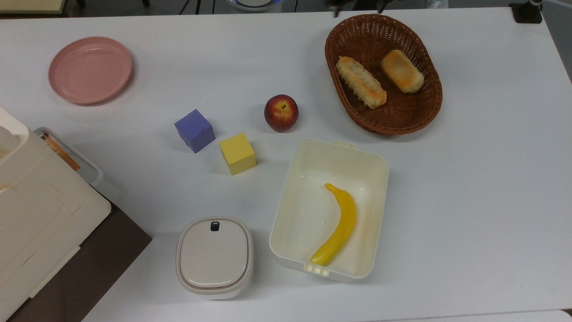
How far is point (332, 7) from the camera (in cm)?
70.1
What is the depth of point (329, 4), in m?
0.670
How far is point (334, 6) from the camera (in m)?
0.693
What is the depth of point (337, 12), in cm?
70.7
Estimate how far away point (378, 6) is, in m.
0.723
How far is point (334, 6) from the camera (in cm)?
69.4
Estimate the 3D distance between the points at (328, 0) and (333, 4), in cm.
2.5
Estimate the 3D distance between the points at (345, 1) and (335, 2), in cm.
2.4
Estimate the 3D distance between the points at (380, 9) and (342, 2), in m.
0.086
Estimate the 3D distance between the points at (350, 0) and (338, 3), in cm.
2.2
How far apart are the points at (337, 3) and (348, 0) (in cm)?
2.3
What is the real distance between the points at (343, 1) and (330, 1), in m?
0.025
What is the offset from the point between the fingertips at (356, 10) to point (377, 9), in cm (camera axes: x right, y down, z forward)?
3.8, -0.1, 0.1
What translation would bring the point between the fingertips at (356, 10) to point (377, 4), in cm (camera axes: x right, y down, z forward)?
3.8, -0.9, -0.2
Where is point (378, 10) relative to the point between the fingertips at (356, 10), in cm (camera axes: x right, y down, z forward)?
3.9, 0.2, -0.6
